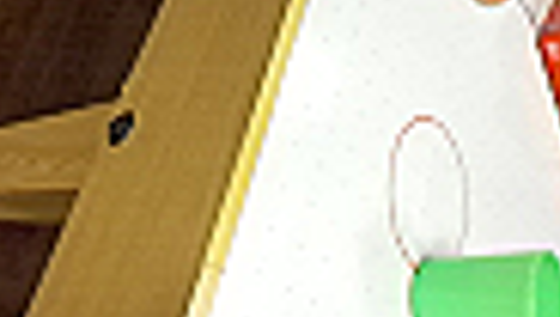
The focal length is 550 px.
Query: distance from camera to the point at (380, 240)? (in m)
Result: From the lens, the point at (380, 240) is about 0.383 m away.
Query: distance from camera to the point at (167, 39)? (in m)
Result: From the lens, the point at (167, 39) is about 0.381 m away.
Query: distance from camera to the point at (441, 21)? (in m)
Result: From the lens, the point at (441, 21) is about 0.487 m away.
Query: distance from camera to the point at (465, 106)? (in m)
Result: From the lens, the point at (465, 106) is about 0.504 m away.
